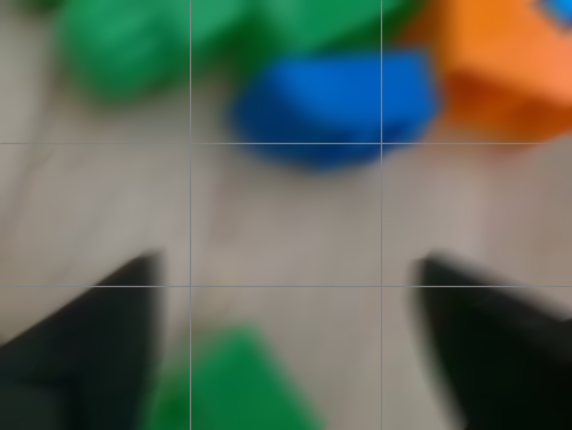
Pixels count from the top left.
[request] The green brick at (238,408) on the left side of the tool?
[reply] yes
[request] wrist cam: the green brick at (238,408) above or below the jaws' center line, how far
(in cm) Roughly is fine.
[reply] For the arm to point straight at the green brick at (238,408), its up/down shift in the gripper's own frame is 3 cm down.
